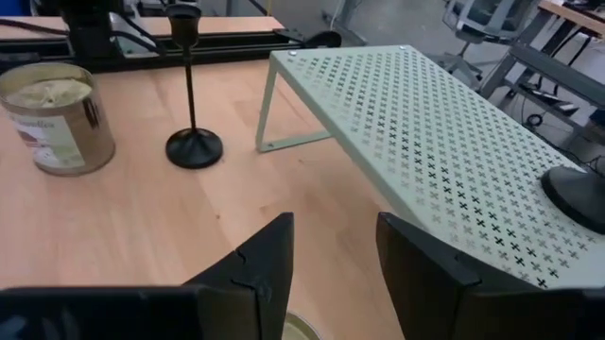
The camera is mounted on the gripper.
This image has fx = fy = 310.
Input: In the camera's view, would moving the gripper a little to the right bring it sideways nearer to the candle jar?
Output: no
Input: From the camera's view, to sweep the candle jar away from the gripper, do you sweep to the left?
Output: yes
